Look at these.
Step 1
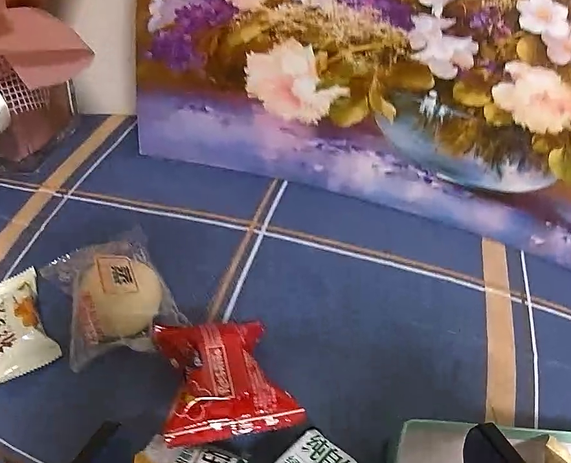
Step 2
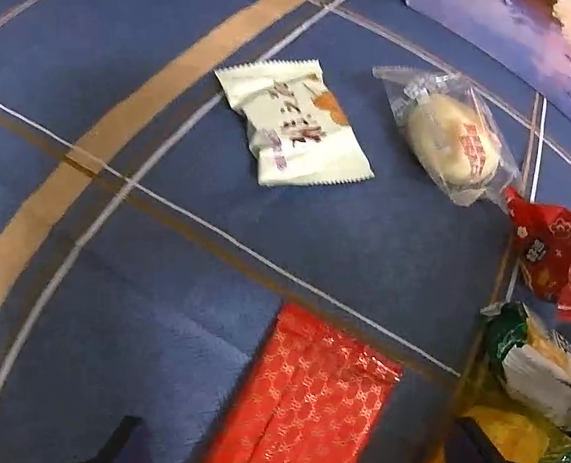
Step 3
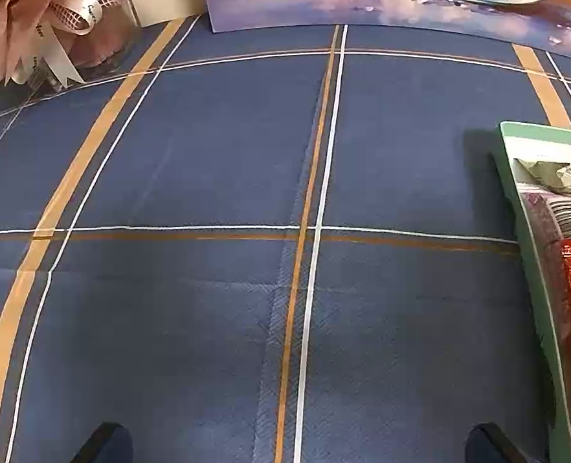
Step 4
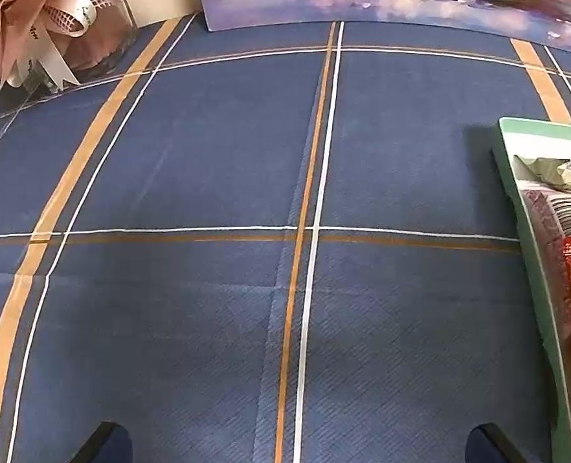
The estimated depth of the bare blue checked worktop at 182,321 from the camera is twenty-three centimetres.
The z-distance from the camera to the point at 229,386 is twenty centimetres.
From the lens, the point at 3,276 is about twenty-nine centimetres away.
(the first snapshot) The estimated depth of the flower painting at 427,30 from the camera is twenty-seven centimetres.
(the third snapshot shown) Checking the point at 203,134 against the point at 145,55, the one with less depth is the point at 203,134.
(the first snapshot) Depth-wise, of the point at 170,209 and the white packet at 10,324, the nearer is the white packet at 10,324.
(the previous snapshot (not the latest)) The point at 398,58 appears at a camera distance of thirty-six centimetres.
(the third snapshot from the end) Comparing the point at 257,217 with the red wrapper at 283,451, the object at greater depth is the point at 257,217.
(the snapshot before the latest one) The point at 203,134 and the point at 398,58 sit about twenty centimetres from each other.
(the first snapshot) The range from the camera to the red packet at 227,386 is nineteen centimetres.
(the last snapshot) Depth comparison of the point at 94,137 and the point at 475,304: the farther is the point at 94,137.
